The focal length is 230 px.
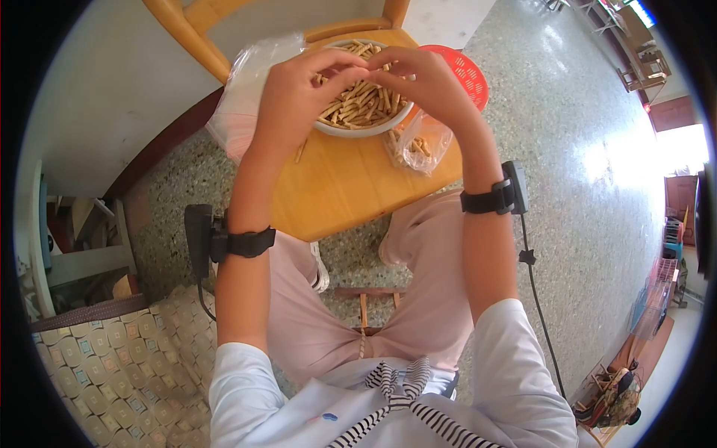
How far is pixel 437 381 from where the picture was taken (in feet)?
1.141

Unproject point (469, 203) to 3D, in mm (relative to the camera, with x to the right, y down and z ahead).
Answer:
(122, -22, 247)

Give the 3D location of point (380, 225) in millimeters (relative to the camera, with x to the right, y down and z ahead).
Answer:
(57, 10, 810)

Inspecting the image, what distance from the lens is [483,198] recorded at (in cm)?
23.1

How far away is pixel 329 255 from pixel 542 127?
3.975 ft

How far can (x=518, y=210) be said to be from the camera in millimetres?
245

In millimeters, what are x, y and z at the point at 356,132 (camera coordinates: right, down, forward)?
(-11, -127, 307)

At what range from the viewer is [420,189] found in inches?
14.85

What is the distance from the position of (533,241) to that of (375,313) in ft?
2.478

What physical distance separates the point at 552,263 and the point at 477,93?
100.5cm

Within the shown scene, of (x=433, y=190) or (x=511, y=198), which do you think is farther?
(x=433, y=190)

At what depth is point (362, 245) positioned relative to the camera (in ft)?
2.633

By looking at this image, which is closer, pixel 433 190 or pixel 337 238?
pixel 433 190

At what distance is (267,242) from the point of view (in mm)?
229

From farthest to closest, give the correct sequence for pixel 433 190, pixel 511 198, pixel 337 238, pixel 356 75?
pixel 337 238, pixel 433 190, pixel 511 198, pixel 356 75

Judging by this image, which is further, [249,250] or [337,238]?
[337,238]

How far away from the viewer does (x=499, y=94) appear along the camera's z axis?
80.2 centimetres

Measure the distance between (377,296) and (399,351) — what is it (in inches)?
16.90

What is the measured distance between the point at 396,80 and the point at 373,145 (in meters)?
0.165

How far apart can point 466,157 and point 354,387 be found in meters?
0.389

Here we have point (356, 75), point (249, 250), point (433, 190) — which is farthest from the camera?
point (433, 190)

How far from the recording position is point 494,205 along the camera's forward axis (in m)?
0.223

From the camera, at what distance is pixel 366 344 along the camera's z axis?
1.291ft
